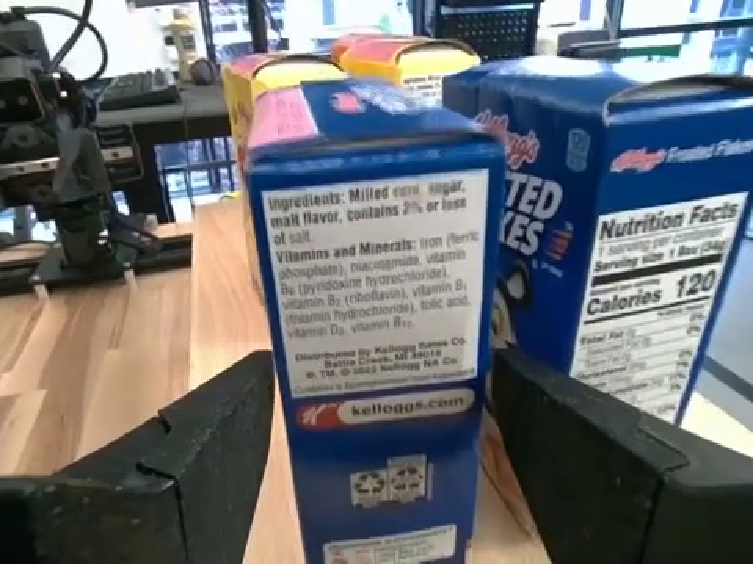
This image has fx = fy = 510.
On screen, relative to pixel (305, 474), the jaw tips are higher.
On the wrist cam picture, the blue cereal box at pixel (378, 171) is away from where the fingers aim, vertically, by 4.4 cm up.
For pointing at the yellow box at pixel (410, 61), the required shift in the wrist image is up.
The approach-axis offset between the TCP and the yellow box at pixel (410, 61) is 13.3 cm.
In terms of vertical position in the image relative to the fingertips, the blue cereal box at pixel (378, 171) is further up.
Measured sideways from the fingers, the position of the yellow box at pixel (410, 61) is 1.7 cm to the right.
